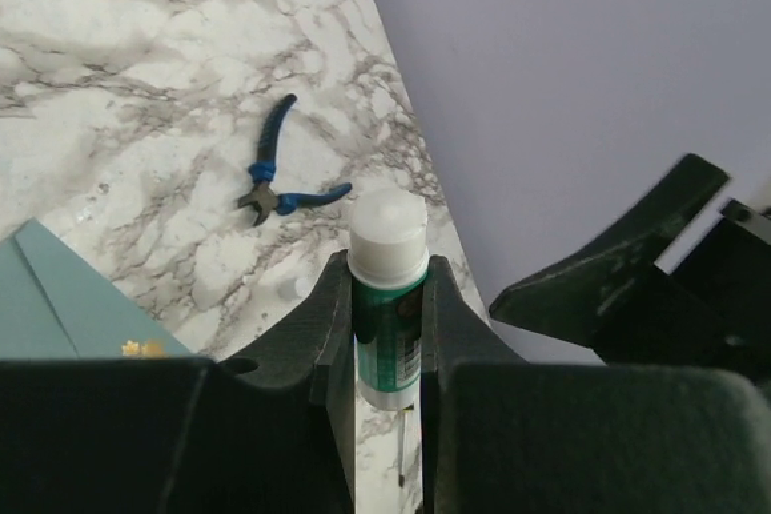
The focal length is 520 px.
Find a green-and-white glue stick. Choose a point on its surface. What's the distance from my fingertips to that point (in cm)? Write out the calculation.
Where the fingertips would meet: pixel (394, 267), depth ≈ 14.9 cm
Green-and-white glue stick: pixel (389, 253), depth ≈ 11.3 cm
Ahead = object depth - fingertip depth = 11.3 - 14.9 = -3.6 cm
Right of the fingertips ≈ 0.0 cm
Down from the fingertips ≈ -0.7 cm
Straight-line distance = sqrt(ahead^2 + right^2 + down^2) = sqrt((-3.6)^2 + 0.0^2 + (-0.7)^2) = 3.7 cm
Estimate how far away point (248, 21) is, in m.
0.525
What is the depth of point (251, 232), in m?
0.468
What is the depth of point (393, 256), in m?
0.114
